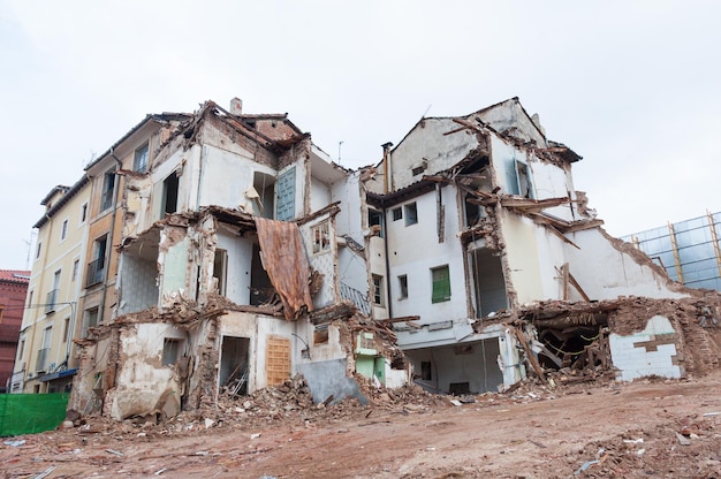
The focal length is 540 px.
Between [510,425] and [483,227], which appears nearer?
[510,425]

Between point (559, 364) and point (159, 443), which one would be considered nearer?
point (159, 443)

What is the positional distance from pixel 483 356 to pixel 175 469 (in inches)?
575

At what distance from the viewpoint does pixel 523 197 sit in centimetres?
2130

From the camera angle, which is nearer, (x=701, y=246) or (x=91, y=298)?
(x=91, y=298)

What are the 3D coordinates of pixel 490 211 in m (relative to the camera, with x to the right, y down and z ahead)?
(4.85, -1.06, 20.19)

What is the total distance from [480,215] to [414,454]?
50.2 feet

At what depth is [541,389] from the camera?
16.1m

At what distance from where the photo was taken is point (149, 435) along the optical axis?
42.6ft

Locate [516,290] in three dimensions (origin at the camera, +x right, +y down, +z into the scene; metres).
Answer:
(5.56, 1.83, 19.20)

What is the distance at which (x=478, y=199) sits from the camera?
20.8m

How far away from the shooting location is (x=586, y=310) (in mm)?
17094

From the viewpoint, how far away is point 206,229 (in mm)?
17750

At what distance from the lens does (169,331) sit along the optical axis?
16.5 m

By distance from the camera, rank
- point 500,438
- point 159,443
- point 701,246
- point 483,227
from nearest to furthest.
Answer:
point 500,438, point 159,443, point 483,227, point 701,246

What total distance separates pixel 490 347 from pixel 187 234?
1203cm

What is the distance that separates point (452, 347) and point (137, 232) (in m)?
13.7

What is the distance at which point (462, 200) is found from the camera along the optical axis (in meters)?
22.0

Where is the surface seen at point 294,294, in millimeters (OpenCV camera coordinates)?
(-2174, 1796, 17703)

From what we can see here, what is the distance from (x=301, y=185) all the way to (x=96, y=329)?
8.85 meters

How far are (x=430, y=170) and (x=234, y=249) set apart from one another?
10.5m

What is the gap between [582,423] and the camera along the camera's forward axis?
29.8 ft

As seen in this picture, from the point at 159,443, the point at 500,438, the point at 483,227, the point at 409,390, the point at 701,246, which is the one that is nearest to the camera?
the point at 500,438
